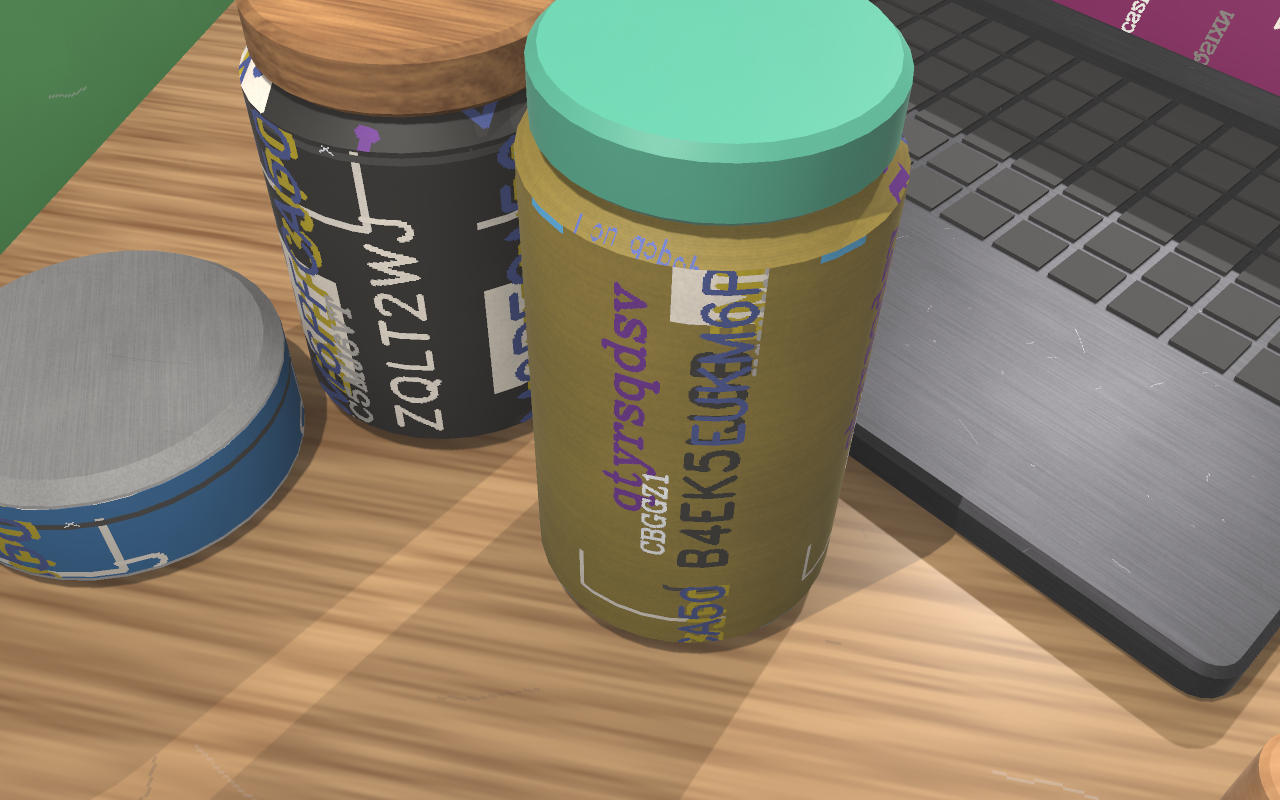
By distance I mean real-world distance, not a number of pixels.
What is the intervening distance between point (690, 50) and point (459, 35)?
0.202 feet

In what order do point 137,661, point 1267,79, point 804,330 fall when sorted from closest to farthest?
1. point 804,330
2. point 137,661
3. point 1267,79

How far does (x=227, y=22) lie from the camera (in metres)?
0.45

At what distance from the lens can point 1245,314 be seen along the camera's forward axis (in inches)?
12.86

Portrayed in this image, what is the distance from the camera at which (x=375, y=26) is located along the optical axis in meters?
0.23

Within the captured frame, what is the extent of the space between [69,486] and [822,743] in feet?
0.55

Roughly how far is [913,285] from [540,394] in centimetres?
14.6

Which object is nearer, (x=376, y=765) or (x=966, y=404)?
(x=376, y=765)

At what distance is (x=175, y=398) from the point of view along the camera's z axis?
26.7 cm

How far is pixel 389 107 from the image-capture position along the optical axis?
0.23 m

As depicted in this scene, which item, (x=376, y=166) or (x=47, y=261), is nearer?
(x=376, y=166)

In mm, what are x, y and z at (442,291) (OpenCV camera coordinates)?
(-44, -24, 264)

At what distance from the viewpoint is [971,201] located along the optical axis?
1.183 ft

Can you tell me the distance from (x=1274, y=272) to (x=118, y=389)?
0.31m

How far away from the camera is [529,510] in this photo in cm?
29.1

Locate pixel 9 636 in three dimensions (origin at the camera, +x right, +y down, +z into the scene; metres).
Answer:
(-0.141, 0.053, 0.263)

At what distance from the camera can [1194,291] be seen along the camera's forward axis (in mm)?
333
